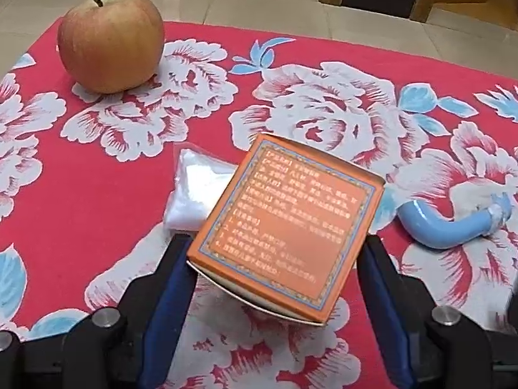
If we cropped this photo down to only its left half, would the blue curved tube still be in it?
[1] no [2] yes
[1] no
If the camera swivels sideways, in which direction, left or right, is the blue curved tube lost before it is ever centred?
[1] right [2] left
[2] left
